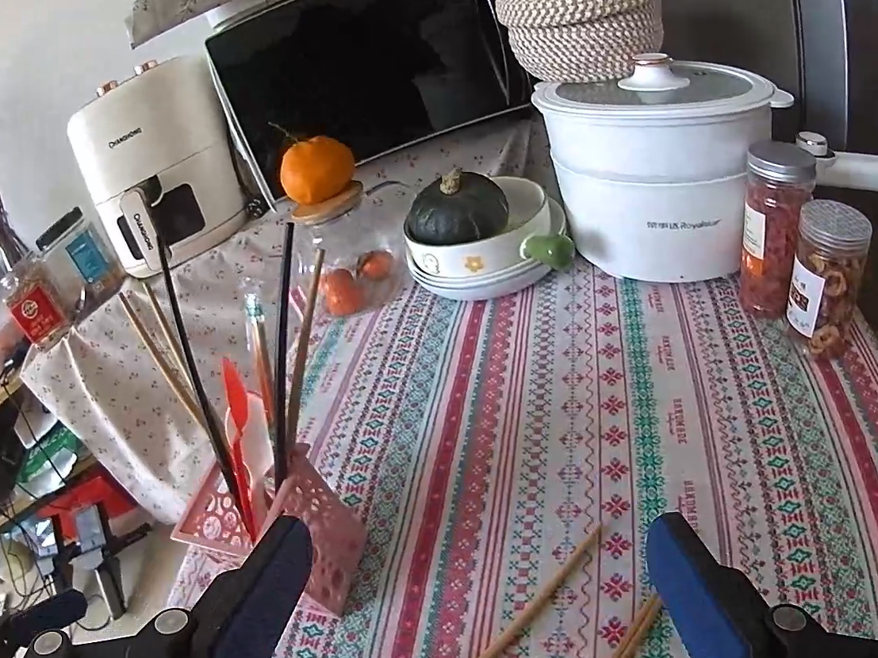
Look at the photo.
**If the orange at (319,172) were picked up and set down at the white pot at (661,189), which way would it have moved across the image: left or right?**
Right.

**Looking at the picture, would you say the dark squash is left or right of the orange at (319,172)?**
Right.

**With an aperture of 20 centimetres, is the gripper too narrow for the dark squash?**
Nope.

